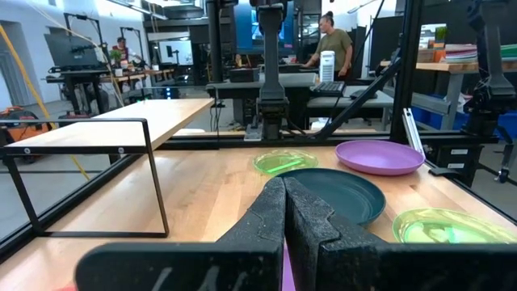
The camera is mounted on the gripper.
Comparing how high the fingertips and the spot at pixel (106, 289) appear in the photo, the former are higher.
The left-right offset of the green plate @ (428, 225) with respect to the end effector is 0.242 meters right.
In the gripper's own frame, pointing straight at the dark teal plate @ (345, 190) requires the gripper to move down.
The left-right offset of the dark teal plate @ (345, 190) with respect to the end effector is 0.144 meters right.
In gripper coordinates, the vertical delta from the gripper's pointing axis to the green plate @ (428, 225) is 0.187 meters down.
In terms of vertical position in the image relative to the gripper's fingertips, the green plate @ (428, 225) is further down.
